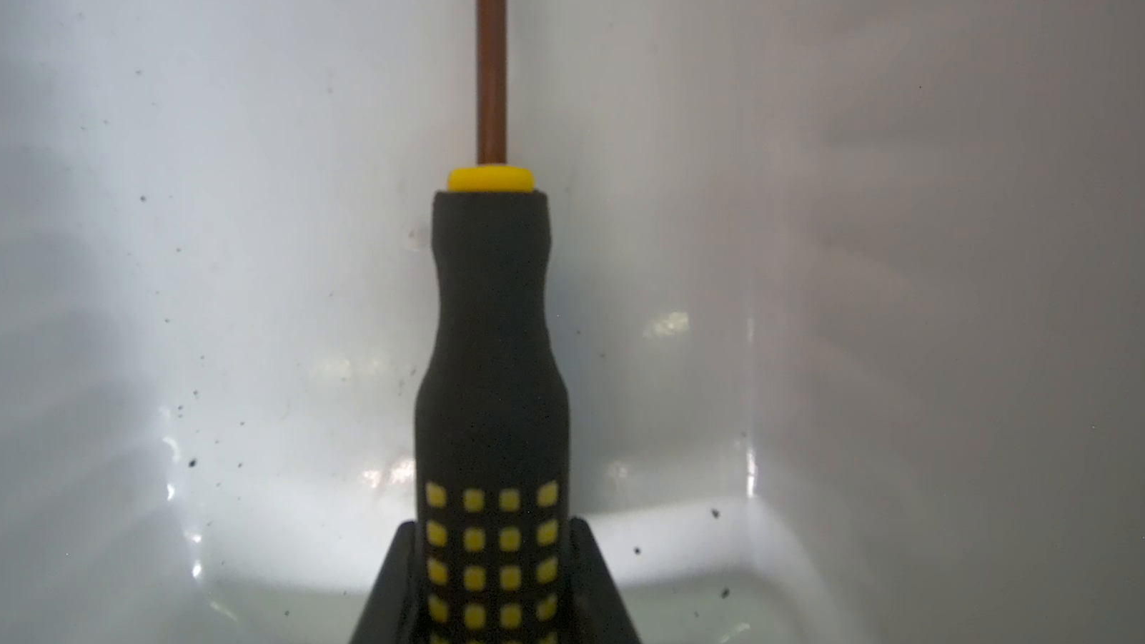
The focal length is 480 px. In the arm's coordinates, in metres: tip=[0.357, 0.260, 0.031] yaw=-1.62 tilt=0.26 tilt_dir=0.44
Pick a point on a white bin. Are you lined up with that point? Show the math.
White bin: pixel (95, 189)
Going straight down, the gripper lands at: (515, 489)
Offset right in the image: about -0.085 m
Offset up in the image: about 0.064 m
Image right, in the arm's axes = (cos(yaw), sin(yaw)) = (cos(-1.62), sin(-1.62)) = (-0.049, -0.999)
Image up, in the arm's axes = (-sin(yaw), cos(yaw)) = (0.999, -0.049)
Move = offset right * image right + offset up * image up = -0.085 * (-0.049, -0.999) + 0.064 * (0.999, -0.049) = (0.068, 0.082) m
New position = tip + move = (0.357, 0.260) + (0.068, 0.082) = (0.425, 0.342) m
Length of the move = sqrt(0.068^2 + 0.082^2) = 0.107 m
Lined up (within 0.02 m)? 0.107 >= 0.02, so no
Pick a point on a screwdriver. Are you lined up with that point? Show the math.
Screwdriver: pixel (495, 339)
Going straight down, the gripper lands at: (515, 489)
Offset right in the image: about 0.000 m
Offset up in the image: about 0.044 m
Image right, in the arm's axes = (cos(yaw), sin(yaw)) = (cos(-1.62), sin(-1.62)) = (-0.049, -0.999)
Image up, in the arm's axes = (-sin(yaw), cos(yaw)) = (0.999, -0.049)
Move = offset right * image right + offset up * image up = 0.000 * (-0.049, -0.999) + 0.044 * (0.999, -0.049) = (0.044, -0.002) m
New position = tip + move = (0.357, 0.260) + (0.044, -0.002) = (0.401, 0.258) m
Length of the move = sqrt(0.044^2 + (-0.002)^2) = 0.044 m
Lined up (within 0.02 m)? 0.044 >= 0.02, so no
